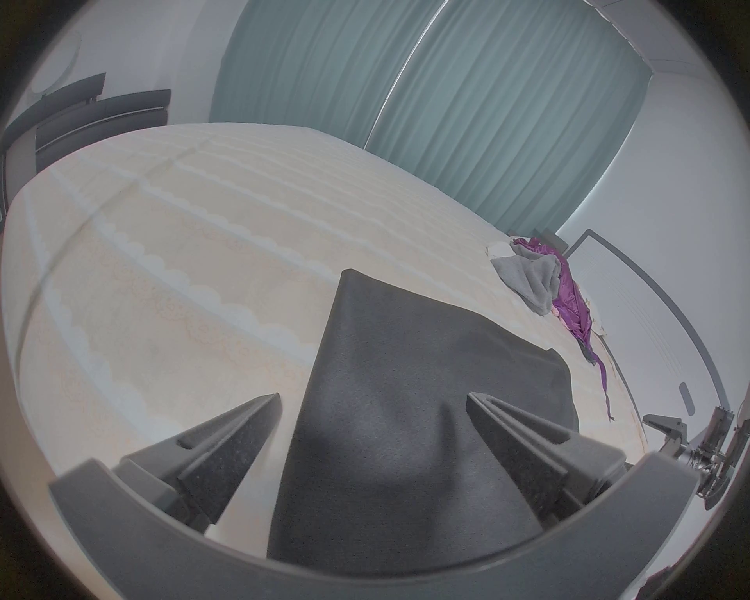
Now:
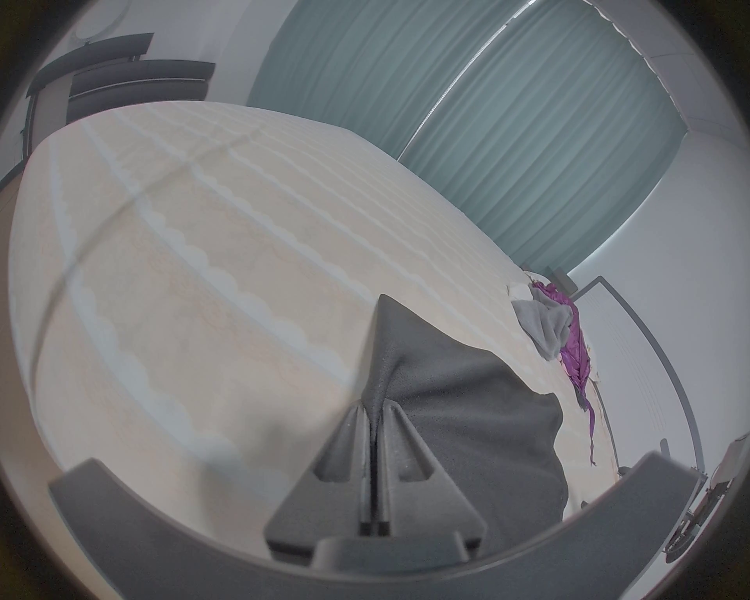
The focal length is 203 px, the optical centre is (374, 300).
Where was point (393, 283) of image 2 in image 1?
[332, 247]
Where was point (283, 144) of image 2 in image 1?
[230, 148]
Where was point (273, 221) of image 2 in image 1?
[208, 210]
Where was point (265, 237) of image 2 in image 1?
[197, 224]
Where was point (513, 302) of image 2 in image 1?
[493, 261]
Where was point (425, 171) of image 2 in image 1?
[394, 155]
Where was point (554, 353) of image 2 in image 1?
[546, 306]
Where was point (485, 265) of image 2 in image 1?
[459, 229]
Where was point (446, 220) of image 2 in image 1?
[412, 193]
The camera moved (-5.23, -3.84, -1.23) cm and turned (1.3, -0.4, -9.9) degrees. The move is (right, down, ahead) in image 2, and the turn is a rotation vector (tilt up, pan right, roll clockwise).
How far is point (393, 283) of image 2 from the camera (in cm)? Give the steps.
In image 1: (332, 247)
Lens distortion: small
Corrected for the turn = (332, 247) rotated by (-1.3, 0.4, 9.9) degrees = (343, 246)
Parallax in x = 343 - 393 = -50 px
Pixels from centre = 343 - 374 = -31 px
Depth = (focal length · move right - pixels from centre · move ahead) / parallax = (203 · (-5.23) - (-31) · (-1.23)) / (-50) = (-1061.69 - 38.13) / (-50) = -1099.82 / (-50) = 22.0 cm
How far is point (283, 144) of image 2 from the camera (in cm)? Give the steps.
In image 1: (230, 148)
Lens distortion: too large to triangulate
Estimated depth ≈ 31.4 cm
